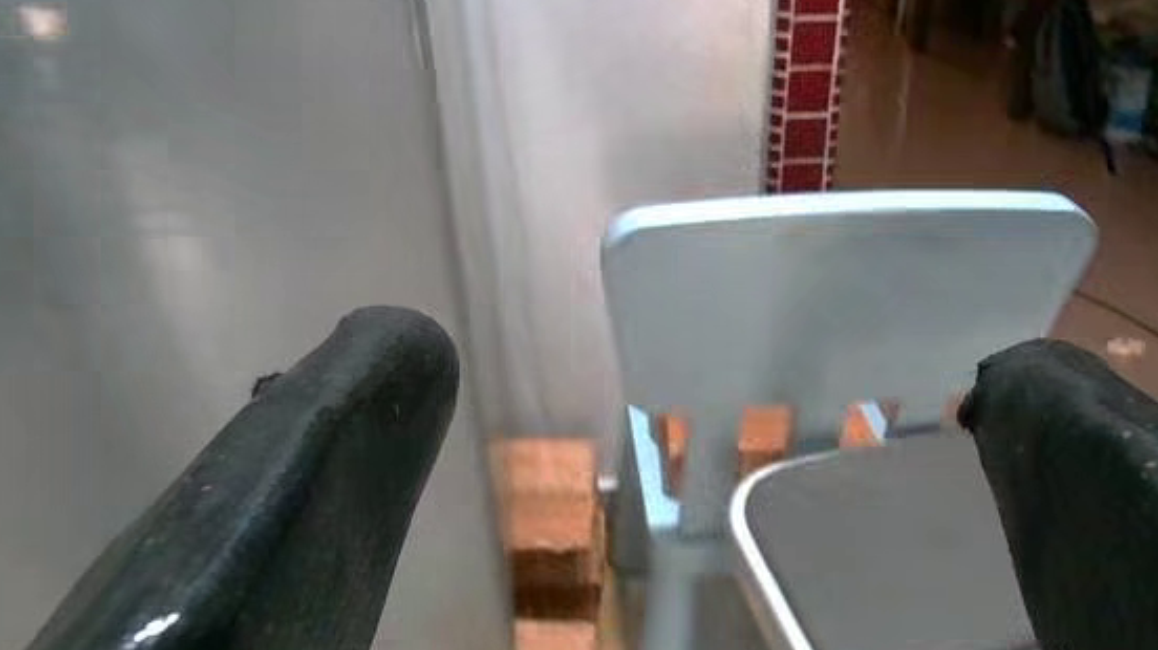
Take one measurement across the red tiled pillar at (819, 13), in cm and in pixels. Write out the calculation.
Actual size ≈ 6.9 cm
Opposite edges: (777, 9), (845, 16)
Size in pixels = √((845 − 777)² + (16 − 9)²) = 68 px
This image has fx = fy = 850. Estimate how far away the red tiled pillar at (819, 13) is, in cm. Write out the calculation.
Depth = focal length × actual size / size in pixels = 850 × 6.9 / 68 = 86.2 cm
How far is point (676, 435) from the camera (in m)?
0.821
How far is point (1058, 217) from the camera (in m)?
0.608
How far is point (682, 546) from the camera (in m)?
0.792
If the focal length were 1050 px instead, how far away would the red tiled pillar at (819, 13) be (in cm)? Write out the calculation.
Depth = focal length × actual size / size in pixels = 1050 × 6.9 / 68 = 106.5 cm
